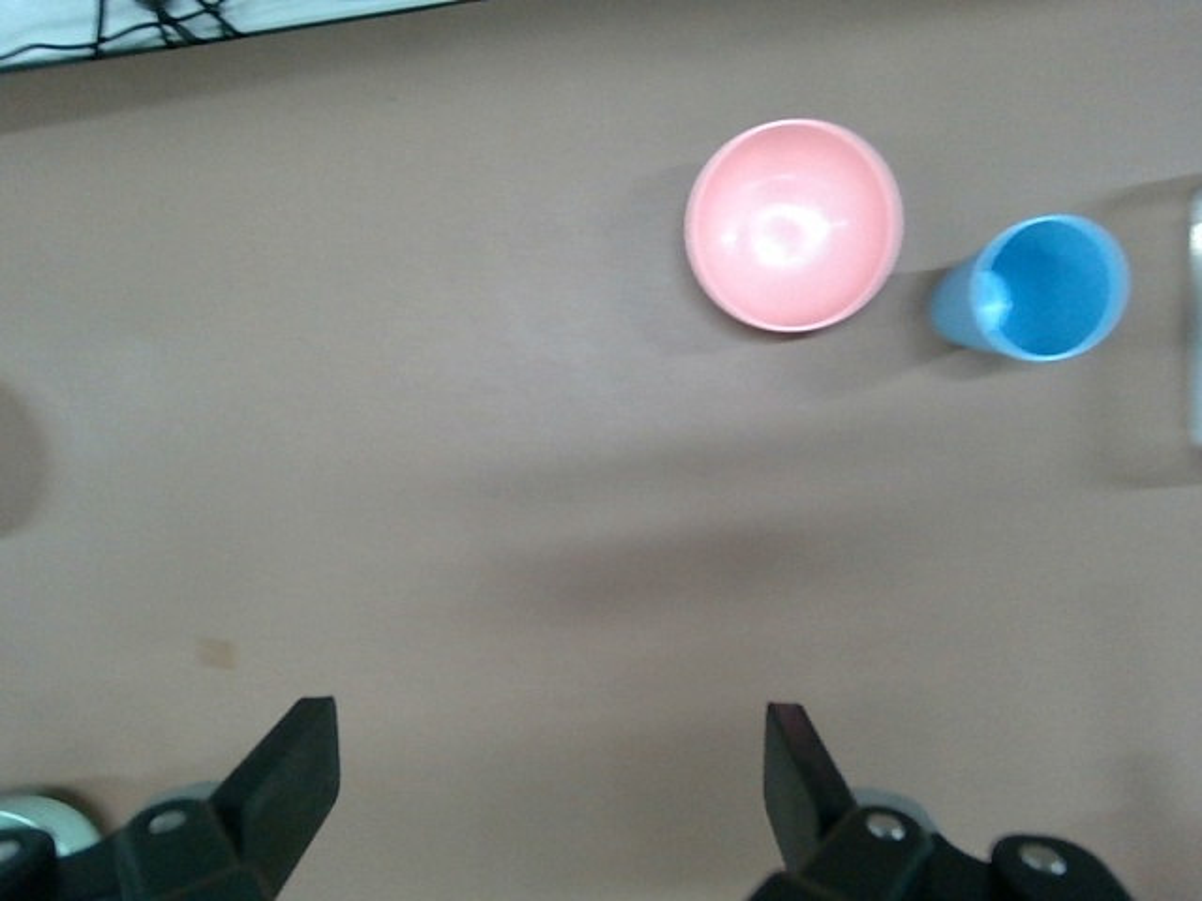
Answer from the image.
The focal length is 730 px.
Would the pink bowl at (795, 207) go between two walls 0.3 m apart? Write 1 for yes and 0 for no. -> 1
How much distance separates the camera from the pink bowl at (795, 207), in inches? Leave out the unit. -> 20.0
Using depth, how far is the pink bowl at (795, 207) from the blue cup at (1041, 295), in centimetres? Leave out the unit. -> 17.2
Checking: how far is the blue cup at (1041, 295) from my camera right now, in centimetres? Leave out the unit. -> 47.4
